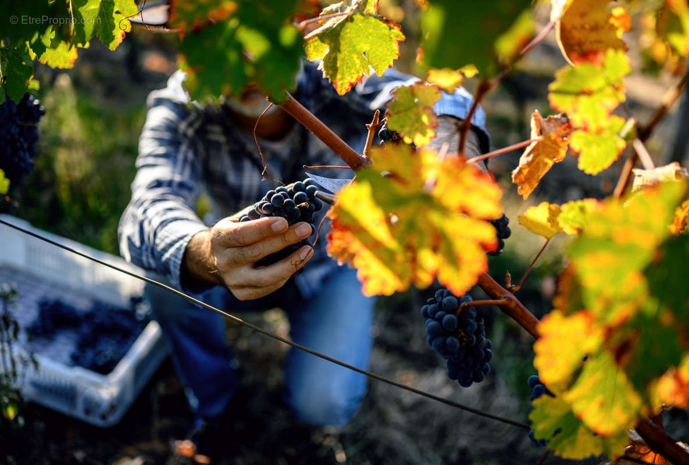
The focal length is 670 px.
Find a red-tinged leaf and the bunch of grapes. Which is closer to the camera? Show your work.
Red-tinged leaf: at (414, 221), depth ≈ 55.9 cm
Bunch of grapes: at (458, 337), depth ≈ 72.9 cm
Comparison: 55.9 < 72.9
Closer to the camera: red-tinged leaf
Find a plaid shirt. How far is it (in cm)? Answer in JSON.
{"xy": [236, 164], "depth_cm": 124.8}
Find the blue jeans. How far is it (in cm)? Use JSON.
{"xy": [307, 329], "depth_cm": 134.1}
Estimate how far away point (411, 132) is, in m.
0.676
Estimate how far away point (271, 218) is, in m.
0.754
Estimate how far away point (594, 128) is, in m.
0.643
